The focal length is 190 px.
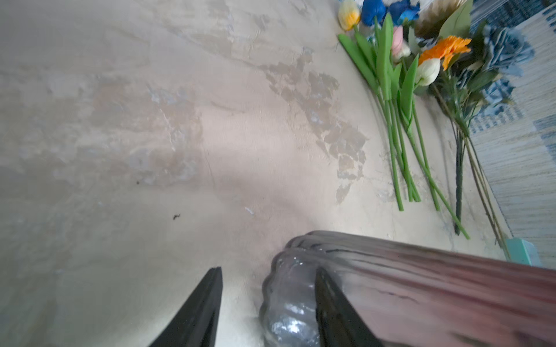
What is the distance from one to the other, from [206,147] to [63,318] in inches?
4.81

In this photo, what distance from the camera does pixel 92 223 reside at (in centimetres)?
11.6

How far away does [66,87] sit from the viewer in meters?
0.130

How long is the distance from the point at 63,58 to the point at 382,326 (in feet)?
0.822

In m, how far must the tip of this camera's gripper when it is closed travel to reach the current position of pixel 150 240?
0.083

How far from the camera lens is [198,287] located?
76 mm

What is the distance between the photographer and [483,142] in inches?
20.89

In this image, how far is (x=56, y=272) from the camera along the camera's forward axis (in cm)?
10.4

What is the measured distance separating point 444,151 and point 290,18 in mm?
398

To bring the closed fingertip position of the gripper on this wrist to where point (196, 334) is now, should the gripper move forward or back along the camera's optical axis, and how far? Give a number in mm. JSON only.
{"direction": "back", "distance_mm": 35}

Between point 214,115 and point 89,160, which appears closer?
point 89,160

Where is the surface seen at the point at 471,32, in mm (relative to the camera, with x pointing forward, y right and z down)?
(377, 397, -244)

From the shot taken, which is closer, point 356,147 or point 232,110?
point 232,110

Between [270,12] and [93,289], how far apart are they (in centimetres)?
31.7

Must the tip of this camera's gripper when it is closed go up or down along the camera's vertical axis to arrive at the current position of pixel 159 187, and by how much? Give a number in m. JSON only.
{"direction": "up", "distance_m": 0.038}

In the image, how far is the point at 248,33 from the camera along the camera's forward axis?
0.746 ft

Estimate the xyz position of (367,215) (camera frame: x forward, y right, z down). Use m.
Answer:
(0.235, 0.122, 0.055)

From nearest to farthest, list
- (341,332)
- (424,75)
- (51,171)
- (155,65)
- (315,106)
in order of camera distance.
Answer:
1. (341,332)
2. (51,171)
3. (155,65)
4. (315,106)
5. (424,75)

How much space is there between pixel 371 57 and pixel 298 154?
226 mm

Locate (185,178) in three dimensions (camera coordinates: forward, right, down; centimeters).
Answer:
(14.9, -6.2, 0.8)

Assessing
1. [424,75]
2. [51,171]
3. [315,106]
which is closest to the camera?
[51,171]

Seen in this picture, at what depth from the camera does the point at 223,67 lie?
19.6 centimetres

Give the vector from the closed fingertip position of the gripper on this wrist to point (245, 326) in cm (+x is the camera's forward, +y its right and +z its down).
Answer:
(4.5, -1.4, 5.6)

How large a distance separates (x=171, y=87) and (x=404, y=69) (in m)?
0.442

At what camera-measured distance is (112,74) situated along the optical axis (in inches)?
5.73

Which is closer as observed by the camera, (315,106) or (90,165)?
(90,165)

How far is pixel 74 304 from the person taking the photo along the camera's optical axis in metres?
0.104
